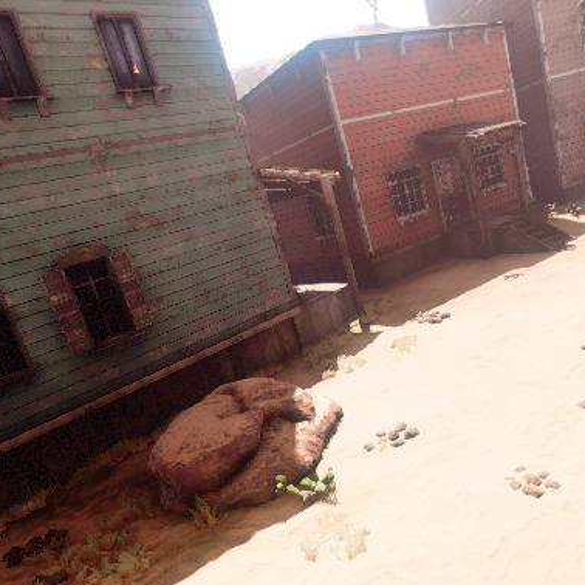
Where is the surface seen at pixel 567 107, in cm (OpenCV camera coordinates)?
(1057, -704, 1865)

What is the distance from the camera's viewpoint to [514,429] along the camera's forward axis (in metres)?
5.65

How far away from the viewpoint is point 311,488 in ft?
17.4

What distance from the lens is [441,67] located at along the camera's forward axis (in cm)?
1617

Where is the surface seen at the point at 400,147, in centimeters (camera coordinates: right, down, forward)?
(338, -443, 1542)

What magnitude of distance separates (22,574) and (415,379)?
598cm

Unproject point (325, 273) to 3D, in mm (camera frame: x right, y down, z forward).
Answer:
(1245, -639, 17719)

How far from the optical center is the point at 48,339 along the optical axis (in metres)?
8.29

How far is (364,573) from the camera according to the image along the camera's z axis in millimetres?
3766

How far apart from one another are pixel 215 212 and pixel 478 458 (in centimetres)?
705

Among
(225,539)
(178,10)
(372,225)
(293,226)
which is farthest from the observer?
(293,226)

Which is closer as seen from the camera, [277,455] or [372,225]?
[277,455]

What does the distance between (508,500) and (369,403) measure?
363cm

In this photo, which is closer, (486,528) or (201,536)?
(486,528)

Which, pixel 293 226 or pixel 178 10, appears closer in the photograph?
pixel 178 10

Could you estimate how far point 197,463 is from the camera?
578 centimetres

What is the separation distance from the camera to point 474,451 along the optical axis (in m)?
5.38

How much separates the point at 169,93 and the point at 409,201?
850 centimetres

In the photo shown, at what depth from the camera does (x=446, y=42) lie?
16.3 m

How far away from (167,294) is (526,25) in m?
17.7

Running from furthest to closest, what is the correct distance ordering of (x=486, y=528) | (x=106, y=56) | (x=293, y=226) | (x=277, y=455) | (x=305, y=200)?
(x=293, y=226), (x=305, y=200), (x=106, y=56), (x=277, y=455), (x=486, y=528)

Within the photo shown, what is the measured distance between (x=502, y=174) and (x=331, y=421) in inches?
557

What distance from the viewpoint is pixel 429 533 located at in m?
4.02
